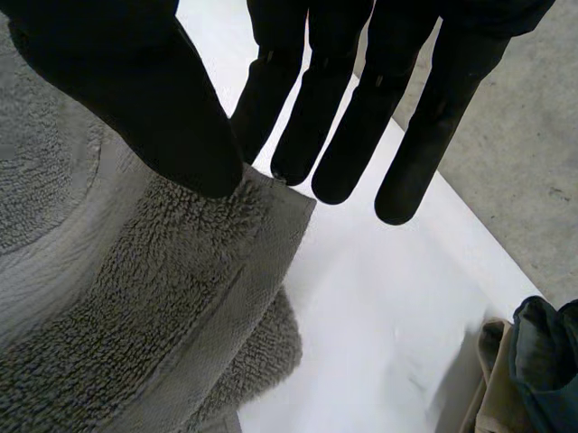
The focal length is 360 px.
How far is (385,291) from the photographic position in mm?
311

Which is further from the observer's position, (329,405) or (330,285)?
(330,285)

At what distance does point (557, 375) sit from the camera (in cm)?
22.9

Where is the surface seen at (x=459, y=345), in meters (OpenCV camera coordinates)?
(0.161, 0.123, 0.328)

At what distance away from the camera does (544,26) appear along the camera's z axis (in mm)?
460

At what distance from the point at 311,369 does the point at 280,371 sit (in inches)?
1.02

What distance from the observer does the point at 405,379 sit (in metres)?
0.265

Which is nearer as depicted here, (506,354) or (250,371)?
(250,371)

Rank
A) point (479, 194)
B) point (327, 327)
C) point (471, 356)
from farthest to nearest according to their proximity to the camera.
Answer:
point (479, 194), point (471, 356), point (327, 327)

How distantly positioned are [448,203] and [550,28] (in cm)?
25.7

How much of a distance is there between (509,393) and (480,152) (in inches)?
16.11

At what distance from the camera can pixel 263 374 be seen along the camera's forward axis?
199mm

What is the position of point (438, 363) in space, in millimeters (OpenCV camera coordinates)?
(128, 126, 297)

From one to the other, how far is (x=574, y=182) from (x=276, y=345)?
0.504 m

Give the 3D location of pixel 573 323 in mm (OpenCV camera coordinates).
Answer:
(220, 84, 269)

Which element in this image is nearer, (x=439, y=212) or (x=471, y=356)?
(x=471, y=356)

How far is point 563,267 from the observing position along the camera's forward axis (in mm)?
523

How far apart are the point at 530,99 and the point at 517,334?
0.375 m

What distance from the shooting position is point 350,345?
9.96 inches

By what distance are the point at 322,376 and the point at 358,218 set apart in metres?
0.169

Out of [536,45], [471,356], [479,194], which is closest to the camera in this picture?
[471,356]

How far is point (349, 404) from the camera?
0.740 feet

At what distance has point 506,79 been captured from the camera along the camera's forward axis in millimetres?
500
